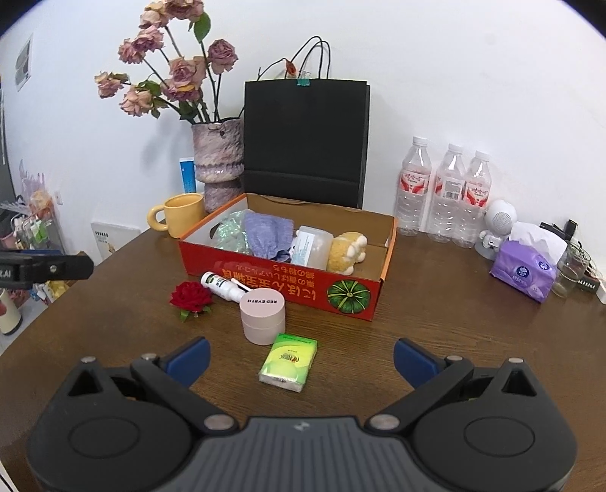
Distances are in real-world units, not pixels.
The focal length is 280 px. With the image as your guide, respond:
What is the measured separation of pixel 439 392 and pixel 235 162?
2.167ft

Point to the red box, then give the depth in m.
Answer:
(280, 280), 0.402 m

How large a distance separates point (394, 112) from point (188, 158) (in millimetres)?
522

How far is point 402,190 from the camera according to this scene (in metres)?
0.574

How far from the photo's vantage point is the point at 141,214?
952 millimetres

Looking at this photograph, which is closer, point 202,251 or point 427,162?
point 202,251

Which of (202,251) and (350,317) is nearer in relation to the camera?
(350,317)

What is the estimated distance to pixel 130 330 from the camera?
0.358 meters

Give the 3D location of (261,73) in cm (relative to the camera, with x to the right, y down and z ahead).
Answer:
(-10.2, -48.7, 55.7)

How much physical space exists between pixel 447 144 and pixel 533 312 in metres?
0.400

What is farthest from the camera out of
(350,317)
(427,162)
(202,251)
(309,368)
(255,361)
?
(427,162)

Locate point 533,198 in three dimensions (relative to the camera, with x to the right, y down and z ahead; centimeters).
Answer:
(56.0, -18.1, 49.7)

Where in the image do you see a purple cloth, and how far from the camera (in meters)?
[267, 233], 0.492 meters

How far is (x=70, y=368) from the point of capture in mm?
284

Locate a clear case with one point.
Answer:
(313, 246)

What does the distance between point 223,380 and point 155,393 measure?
26.1cm

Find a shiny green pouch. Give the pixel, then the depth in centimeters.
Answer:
(231, 231), 50.2 centimeters

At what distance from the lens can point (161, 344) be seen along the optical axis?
1.121ft

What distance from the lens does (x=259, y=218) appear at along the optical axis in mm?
515

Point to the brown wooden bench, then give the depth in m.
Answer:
(436,322), 0.387 m

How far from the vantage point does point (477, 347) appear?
0.340 metres

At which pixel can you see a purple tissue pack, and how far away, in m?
(525, 271), 0.421 m

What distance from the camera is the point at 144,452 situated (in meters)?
0.041
